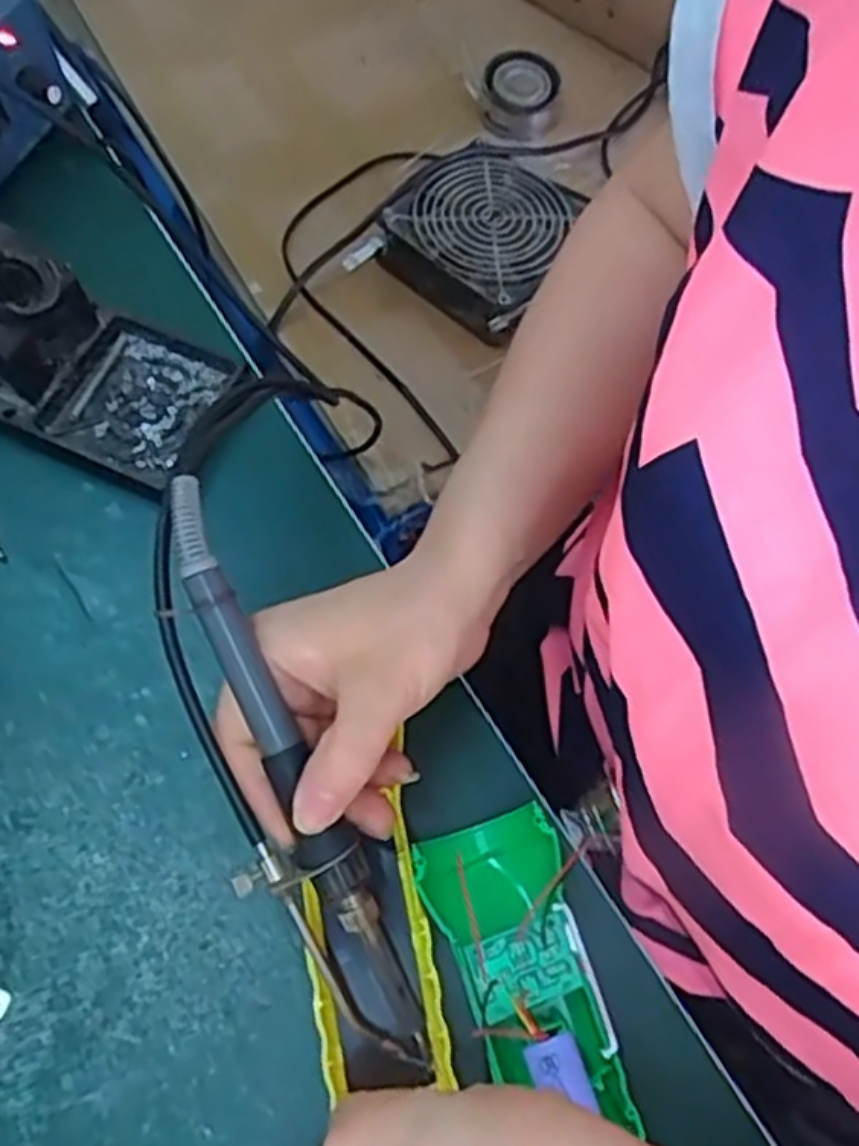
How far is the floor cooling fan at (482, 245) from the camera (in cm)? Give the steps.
Opposite edges: (517, 160), (433, 306)
Actual size ≈ 12.1 cm
Size in the image = √((517 − 433)² + (306 − 160)²) = 168 px
Focal length ≈ 950 px
Depth = focal length × actual size / size in the image = 950 × 12.1 / 168 = 68.4 cm
